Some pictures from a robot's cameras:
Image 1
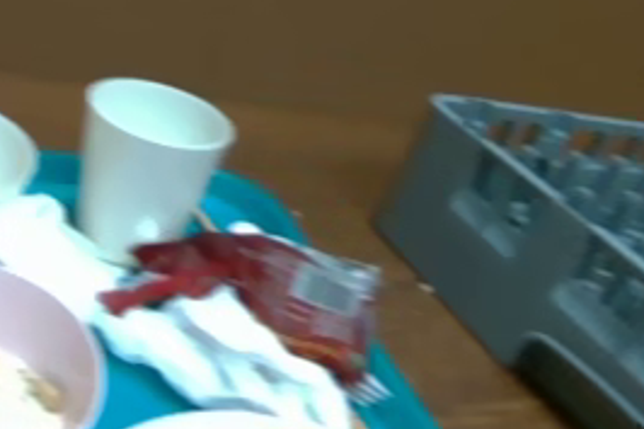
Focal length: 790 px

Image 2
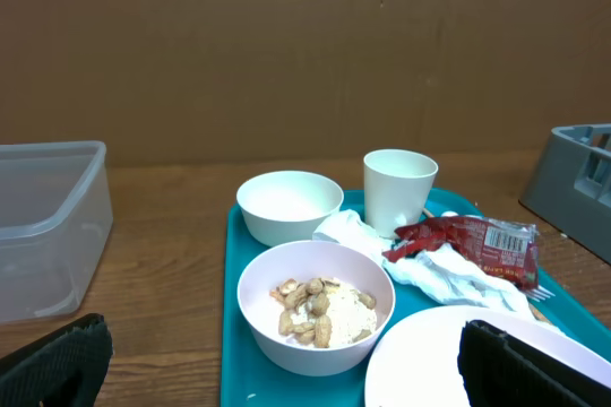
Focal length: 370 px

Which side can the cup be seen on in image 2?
Right.

